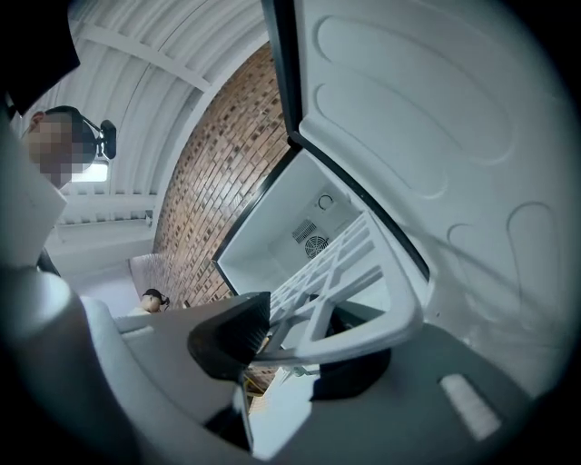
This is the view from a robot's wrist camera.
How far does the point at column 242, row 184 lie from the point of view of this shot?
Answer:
28.6 inches.
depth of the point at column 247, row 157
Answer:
27.5 inches.
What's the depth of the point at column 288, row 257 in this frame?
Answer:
19.8 inches.
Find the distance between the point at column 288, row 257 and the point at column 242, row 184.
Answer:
19.3 inches.
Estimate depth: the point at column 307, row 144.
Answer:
6.8 inches.
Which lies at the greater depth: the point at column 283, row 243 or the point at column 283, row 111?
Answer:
The point at column 283, row 243.
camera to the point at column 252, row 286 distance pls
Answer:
15.1 inches.
